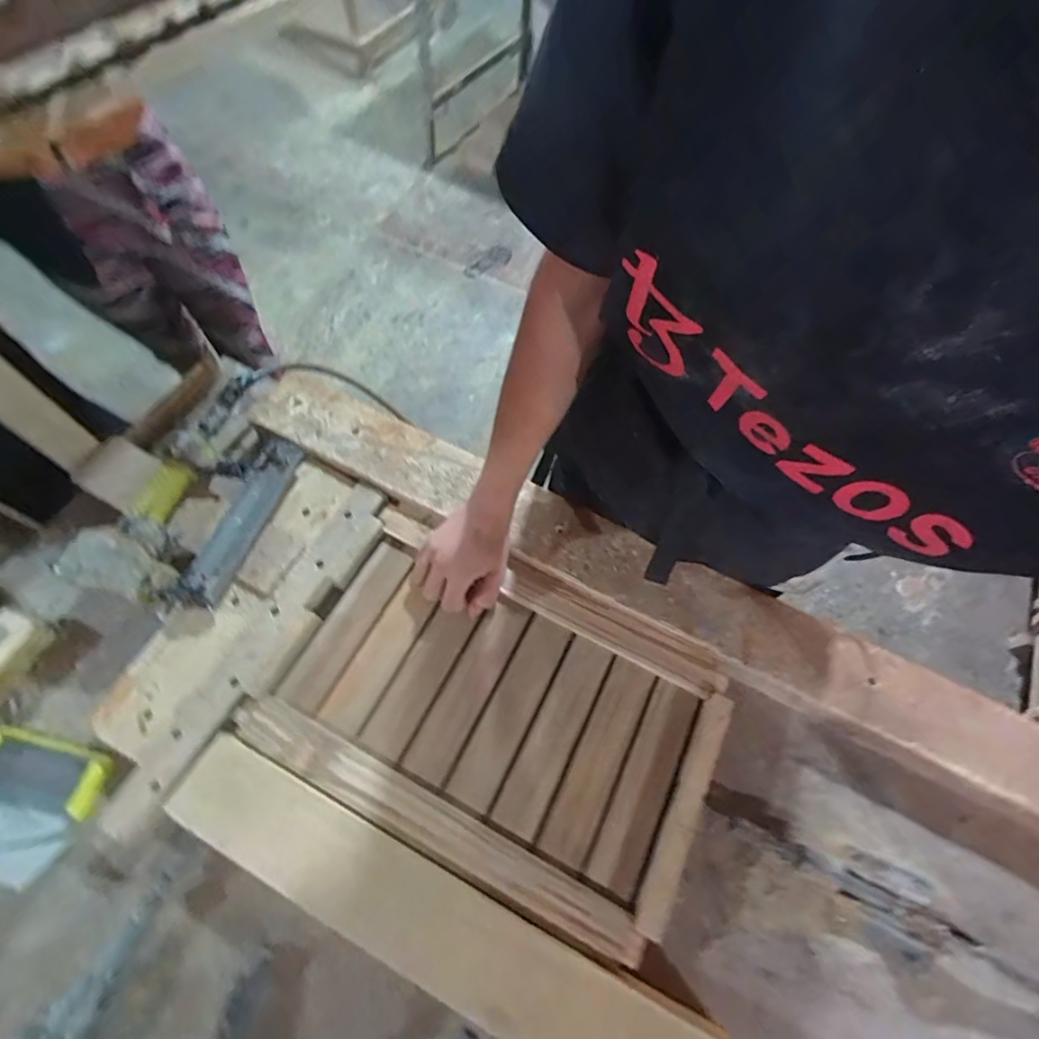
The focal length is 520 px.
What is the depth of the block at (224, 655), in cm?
56.2
